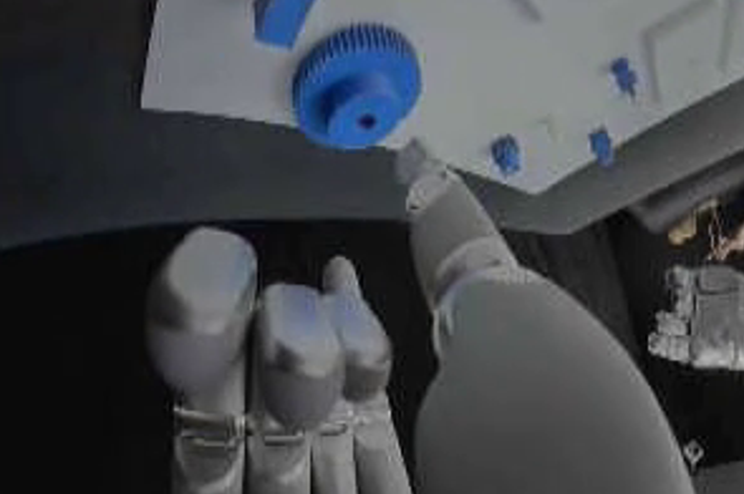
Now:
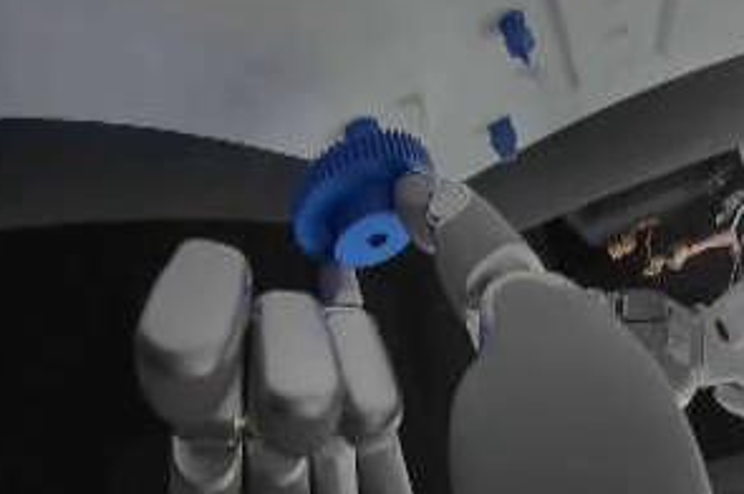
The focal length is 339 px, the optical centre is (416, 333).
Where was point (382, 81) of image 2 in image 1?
[527, 110]
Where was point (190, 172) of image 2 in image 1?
[365, 178]
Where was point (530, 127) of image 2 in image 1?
[621, 134]
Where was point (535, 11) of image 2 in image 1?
[637, 58]
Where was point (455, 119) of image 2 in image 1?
[567, 133]
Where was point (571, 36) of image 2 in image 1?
[659, 71]
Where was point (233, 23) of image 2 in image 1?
[449, 70]
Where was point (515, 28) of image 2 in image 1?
[622, 70]
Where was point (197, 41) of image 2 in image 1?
[421, 79]
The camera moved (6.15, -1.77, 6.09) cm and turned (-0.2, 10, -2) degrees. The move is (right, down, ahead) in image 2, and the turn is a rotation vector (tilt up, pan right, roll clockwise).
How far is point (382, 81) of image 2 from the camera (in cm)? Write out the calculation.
Same point in image 1: (527, 110)
Lens distortion: too large to triangulate
Depth by eye ≈ 15.9 cm
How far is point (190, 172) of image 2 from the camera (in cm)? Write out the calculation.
Same point in image 1: (365, 178)
Lens distortion: too large to triangulate
Depth by eye ≈ 17.4 cm
